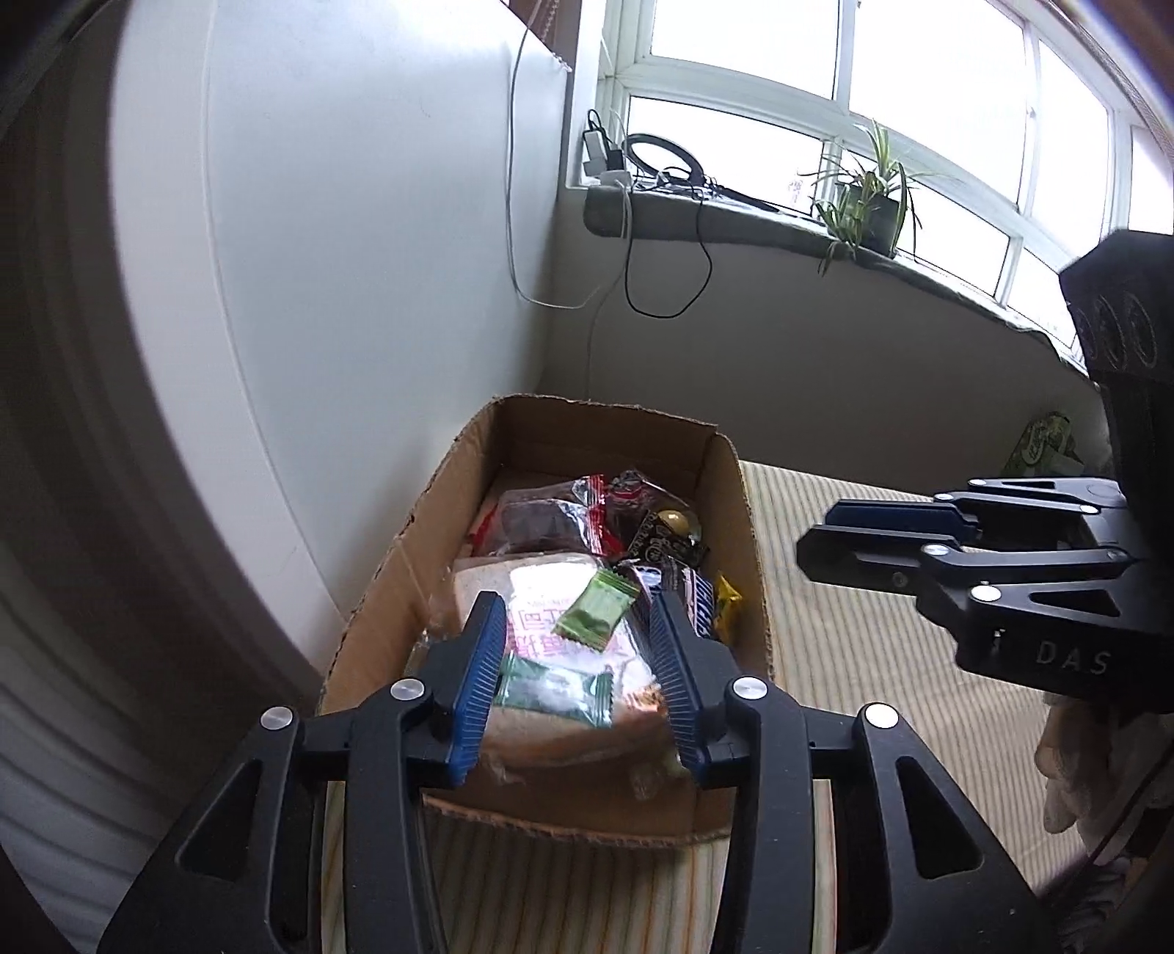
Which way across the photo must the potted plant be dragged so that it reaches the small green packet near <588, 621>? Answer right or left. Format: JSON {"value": "left"}
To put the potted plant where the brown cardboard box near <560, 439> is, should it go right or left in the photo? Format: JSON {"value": "left"}
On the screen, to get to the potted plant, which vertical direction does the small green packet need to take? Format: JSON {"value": "up"}
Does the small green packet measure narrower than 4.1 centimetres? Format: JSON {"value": true}
